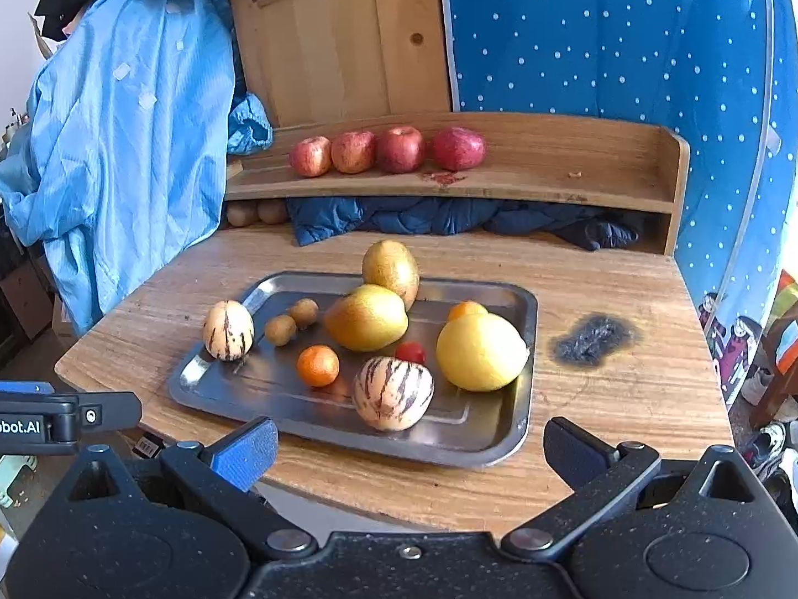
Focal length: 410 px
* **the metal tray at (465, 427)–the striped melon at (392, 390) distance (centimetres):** 6.3
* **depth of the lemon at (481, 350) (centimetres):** 27.1
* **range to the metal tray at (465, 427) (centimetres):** 27.6
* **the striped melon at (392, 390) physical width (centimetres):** 5.0
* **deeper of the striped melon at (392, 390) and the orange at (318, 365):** orange
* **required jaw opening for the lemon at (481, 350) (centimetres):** 6.0
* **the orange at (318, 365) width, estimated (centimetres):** 3.4
